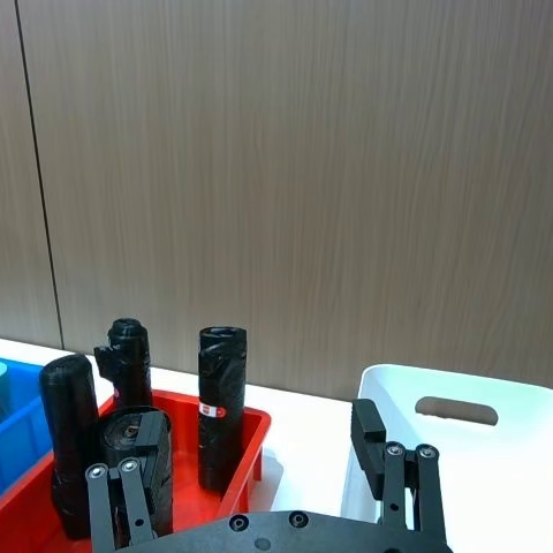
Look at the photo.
A gripper closing on the black roll at (221,357) needs an opening of about four centimetres.
The overall length of the black roll at (221,357) works out to sixteen centimetres.
